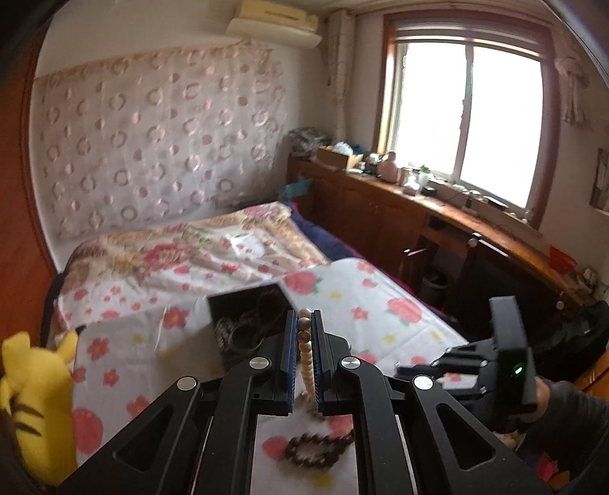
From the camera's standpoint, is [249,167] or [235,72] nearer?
[235,72]

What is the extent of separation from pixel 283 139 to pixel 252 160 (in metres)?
0.379

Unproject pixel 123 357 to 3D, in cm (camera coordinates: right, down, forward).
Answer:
(-29.6, 16.1, 27.2)

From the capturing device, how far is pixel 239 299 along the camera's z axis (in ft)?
1.233

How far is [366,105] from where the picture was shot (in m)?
1.745

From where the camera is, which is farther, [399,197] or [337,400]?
[399,197]

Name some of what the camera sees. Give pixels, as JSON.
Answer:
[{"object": "white pearl necklace", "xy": [306, 366]}]

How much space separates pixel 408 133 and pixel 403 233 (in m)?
0.982

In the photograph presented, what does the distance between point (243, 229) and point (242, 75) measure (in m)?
1.438

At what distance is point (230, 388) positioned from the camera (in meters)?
0.064

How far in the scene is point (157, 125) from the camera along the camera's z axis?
1352 mm

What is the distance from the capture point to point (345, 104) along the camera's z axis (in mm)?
1858

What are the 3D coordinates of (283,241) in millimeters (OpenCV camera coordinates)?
(-104, -86, 1185)

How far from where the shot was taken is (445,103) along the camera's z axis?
128.0 centimetres

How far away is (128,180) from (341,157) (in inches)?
69.15

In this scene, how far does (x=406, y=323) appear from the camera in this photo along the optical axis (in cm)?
41.2

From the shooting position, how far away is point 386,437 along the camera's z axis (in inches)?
1.76

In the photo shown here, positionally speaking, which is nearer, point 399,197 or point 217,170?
point 399,197
